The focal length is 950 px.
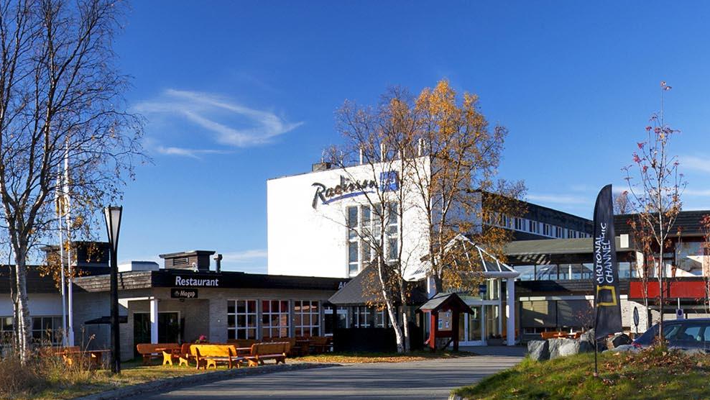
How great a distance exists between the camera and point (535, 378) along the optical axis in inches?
641

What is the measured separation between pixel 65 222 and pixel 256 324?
664 inches

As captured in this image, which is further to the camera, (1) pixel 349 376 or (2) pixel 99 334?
(2) pixel 99 334

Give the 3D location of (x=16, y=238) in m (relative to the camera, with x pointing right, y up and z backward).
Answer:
(-9.10, -1.04, -25.40)

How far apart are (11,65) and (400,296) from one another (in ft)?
67.8

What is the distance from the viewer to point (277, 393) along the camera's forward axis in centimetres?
2022

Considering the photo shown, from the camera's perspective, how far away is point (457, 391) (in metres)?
17.3

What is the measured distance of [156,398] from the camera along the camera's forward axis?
19661 millimetres

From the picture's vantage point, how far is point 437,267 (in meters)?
41.5

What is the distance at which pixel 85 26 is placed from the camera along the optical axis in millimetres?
26203

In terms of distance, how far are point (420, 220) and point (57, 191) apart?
25.7 metres

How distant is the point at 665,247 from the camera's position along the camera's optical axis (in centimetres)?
4665

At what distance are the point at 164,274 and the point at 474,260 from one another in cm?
1387

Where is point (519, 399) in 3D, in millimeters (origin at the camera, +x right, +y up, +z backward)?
(2588, -3134, -14896)

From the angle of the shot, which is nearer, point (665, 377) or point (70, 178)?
point (665, 377)

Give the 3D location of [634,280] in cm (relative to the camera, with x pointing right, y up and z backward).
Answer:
(1358, -393, -4615)

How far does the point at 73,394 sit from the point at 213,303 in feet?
72.7

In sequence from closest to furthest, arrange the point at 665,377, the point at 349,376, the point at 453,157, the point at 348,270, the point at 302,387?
the point at 665,377 < the point at 302,387 < the point at 349,376 < the point at 453,157 < the point at 348,270

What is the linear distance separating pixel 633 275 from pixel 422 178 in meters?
13.4

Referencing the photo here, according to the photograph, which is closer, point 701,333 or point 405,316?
point 701,333

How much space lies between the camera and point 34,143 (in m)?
25.9

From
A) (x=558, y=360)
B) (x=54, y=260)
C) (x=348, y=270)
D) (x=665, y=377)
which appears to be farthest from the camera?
(x=348, y=270)

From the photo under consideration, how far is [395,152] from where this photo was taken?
137 ft
